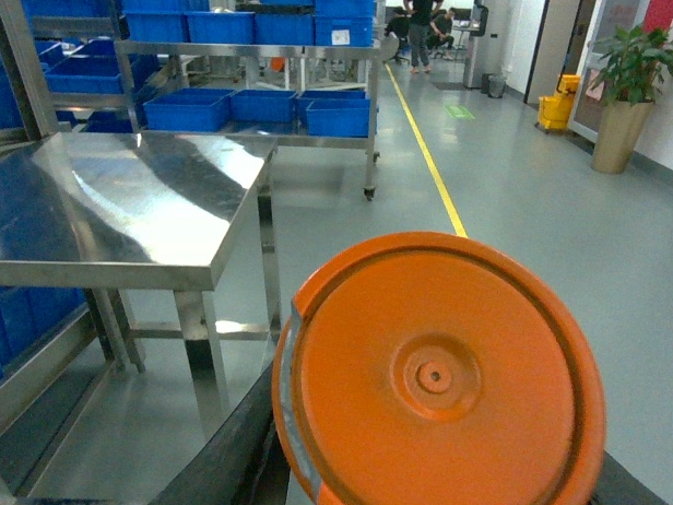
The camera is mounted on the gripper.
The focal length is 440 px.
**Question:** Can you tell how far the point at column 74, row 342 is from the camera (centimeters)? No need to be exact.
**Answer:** Around 125cm

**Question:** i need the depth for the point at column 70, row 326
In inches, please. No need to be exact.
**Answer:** Around 48in

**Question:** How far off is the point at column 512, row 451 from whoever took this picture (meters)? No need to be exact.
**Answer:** Around 0.06m

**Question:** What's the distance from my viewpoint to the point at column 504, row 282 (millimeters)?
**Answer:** Around 65mm

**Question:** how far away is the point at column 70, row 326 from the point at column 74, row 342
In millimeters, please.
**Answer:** Around 57mm

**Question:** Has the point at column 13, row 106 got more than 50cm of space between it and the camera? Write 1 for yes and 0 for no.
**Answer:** 1

